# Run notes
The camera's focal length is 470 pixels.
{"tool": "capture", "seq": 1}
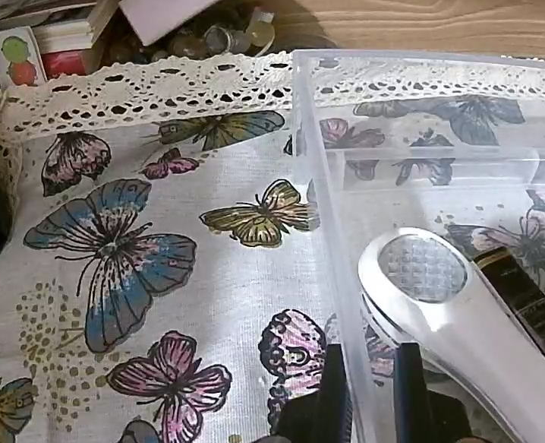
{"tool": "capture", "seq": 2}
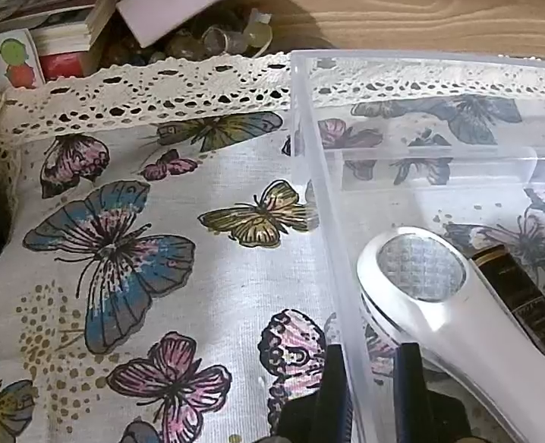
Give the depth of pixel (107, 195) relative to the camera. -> approx. 23.9 centimetres
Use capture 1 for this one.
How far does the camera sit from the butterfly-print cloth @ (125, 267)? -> approx. 21.2 centimetres
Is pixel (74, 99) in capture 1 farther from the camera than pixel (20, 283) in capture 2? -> yes
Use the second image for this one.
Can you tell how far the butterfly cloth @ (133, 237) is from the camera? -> approx. 22.4 centimetres
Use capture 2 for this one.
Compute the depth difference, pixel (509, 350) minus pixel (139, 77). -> approx. -10.4 centimetres
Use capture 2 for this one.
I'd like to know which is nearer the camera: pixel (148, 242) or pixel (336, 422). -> pixel (336, 422)
